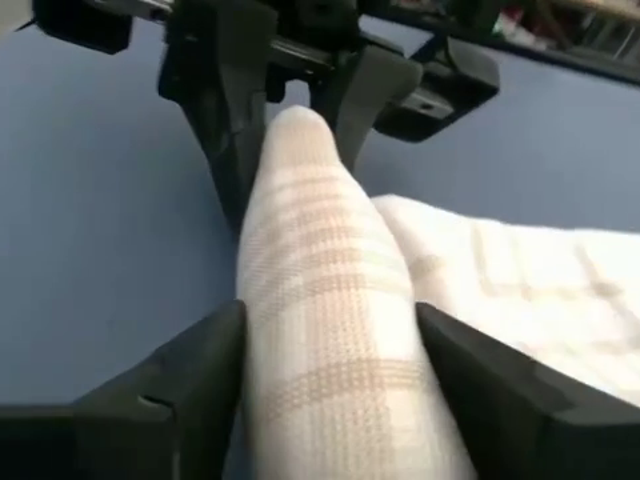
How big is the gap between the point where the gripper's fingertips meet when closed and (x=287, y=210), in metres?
0.03

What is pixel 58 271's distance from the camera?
131 mm

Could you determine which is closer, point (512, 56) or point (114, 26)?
point (114, 26)

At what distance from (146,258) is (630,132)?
1.356 ft

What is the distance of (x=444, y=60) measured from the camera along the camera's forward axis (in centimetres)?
20.2

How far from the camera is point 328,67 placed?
0.18 metres

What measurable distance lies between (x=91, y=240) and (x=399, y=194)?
5.59 inches

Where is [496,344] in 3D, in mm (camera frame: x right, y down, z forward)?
(33, 20, 84)

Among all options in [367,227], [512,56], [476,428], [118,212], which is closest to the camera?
[476,428]

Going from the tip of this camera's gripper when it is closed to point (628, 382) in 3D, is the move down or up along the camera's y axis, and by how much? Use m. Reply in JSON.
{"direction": "down", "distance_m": 0.033}

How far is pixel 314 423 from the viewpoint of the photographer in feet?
0.25

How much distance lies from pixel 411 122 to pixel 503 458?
17.5cm

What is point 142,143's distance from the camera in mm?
192

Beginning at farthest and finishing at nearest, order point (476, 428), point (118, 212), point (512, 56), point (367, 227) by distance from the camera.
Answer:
point (512, 56) > point (118, 212) > point (367, 227) > point (476, 428)

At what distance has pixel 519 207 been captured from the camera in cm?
24.0

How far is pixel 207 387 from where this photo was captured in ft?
0.23

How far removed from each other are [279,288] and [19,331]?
78mm

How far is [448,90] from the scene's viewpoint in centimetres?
20.9

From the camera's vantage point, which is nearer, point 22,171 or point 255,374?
point 255,374

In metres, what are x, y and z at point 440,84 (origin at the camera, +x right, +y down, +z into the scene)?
(0.056, -0.073, 0.207)

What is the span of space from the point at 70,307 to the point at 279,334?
7.5 centimetres

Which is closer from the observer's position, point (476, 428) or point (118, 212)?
point (476, 428)

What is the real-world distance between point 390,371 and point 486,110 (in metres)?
0.30

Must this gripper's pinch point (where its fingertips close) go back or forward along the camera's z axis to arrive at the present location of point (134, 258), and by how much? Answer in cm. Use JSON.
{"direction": "forward", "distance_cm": 3.4}

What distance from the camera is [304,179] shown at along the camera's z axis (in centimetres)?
11.7

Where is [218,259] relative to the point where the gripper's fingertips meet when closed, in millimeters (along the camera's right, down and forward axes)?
(-39, -12, 45)

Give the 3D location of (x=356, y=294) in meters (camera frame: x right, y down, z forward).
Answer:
(0.008, 0.011, 0.092)
